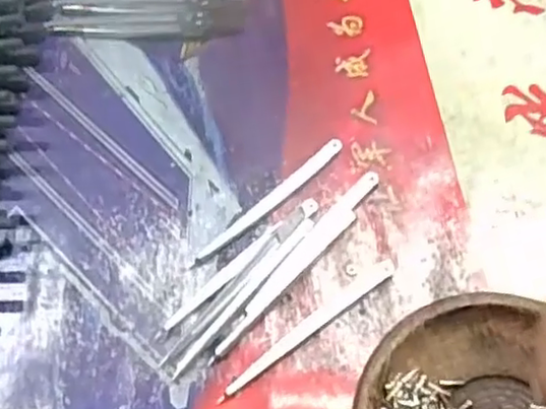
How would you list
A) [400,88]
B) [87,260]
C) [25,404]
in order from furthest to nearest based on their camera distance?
[400,88] → [87,260] → [25,404]

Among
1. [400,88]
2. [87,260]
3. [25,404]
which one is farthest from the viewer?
[400,88]

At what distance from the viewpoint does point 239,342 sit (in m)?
0.291

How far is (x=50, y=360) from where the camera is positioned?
0.293 meters

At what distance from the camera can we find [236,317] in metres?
0.295

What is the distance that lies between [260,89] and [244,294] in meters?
0.115

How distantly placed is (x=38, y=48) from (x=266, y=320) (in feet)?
0.668

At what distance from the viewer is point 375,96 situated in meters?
0.346

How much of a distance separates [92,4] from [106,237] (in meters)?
0.147

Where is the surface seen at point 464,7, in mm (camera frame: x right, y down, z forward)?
(105, -108, 367)

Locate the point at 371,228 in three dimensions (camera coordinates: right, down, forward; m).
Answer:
(0.046, 0.011, 0.313)

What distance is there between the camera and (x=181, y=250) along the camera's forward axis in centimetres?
31.4

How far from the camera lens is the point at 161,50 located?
0.368 metres

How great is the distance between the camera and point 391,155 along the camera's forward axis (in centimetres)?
32.9

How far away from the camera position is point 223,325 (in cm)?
29.3

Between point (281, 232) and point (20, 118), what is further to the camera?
point (20, 118)

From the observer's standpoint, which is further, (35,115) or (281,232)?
(35,115)

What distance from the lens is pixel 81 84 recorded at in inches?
14.25

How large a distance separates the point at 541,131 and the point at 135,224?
204mm

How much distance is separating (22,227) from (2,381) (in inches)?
2.92

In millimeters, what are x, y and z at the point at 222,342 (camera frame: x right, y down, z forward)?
(-22, 60, 289)

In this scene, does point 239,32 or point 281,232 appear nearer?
point 281,232

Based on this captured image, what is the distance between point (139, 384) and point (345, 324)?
92 mm
